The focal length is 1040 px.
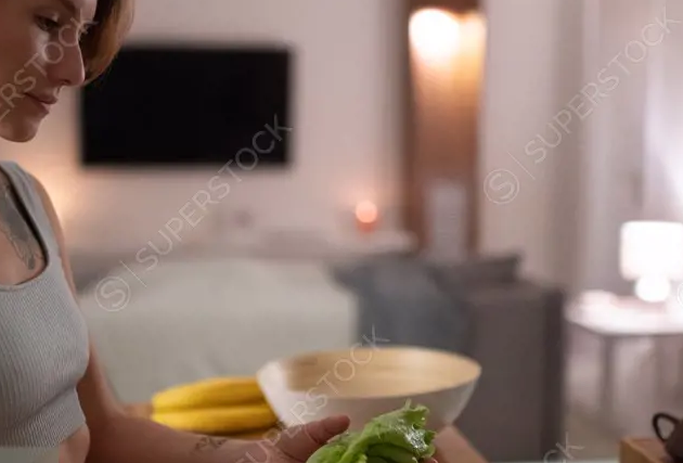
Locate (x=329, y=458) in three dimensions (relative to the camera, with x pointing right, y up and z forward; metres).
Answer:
(-0.01, -0.22, 1.00)

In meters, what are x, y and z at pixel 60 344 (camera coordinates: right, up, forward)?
(-0.28, -0.11, 1.02)

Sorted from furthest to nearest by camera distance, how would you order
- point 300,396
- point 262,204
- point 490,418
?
point 262,204 → point 490,418 → point 300,396

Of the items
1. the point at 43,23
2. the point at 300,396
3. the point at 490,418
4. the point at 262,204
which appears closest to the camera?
the point at 43,23

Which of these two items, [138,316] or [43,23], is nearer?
[43,23]

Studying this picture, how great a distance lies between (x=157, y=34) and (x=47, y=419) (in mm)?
4696

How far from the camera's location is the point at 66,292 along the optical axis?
109 cm

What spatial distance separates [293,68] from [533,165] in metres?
1.49

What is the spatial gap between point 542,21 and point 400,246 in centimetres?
156

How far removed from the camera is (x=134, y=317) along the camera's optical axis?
3.39 m

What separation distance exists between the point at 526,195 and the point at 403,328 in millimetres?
2373

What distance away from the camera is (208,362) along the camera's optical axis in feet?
11.3

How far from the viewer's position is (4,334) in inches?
36.5

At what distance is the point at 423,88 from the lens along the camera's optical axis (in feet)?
18.5

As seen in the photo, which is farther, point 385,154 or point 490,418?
point 385,154

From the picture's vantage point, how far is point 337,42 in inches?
224

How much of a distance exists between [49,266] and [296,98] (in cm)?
465

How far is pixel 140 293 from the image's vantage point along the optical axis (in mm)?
4053

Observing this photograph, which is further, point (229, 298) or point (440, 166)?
point (440, 166)

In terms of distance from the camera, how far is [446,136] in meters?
5.68

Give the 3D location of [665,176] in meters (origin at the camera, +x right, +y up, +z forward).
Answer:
(1.50, 0.26, 4.88)

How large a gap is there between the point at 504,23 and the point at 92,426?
4.99 m

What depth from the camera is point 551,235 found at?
599cm
